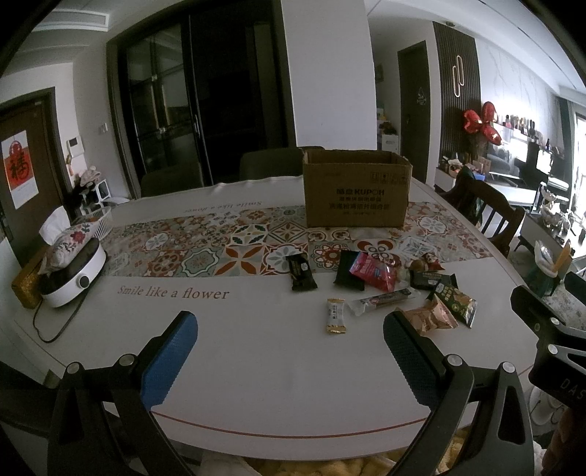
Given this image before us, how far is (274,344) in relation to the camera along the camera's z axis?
0.277 meters

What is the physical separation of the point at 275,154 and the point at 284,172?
0.087m

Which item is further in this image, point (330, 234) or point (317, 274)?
point (330, 234)

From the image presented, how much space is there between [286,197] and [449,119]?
2560 millimetres

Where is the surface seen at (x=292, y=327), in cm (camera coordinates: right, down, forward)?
(0.3, 10.7, 29.6)

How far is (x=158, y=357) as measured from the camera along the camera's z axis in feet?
0.222

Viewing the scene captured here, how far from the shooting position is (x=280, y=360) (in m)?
0.255

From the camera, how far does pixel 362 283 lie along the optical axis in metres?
0.341

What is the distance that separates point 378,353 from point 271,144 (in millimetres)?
1684

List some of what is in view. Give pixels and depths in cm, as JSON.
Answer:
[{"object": "small white bar", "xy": [335, 316], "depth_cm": 29.6}, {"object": "white table", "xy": [256, 366], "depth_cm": 25.0}]

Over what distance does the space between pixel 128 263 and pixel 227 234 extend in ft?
0.929

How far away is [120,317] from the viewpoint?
0.320 metres

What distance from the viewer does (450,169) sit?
1867 mm

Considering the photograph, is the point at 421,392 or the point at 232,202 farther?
the point at 232,202

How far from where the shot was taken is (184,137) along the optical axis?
154.2cm

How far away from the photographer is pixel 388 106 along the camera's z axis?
3.128 meters

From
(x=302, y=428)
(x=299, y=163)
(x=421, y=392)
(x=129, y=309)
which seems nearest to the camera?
(x=421, y=392)

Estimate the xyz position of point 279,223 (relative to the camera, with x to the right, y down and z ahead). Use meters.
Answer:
(-0.025, -0.062, 0.545)
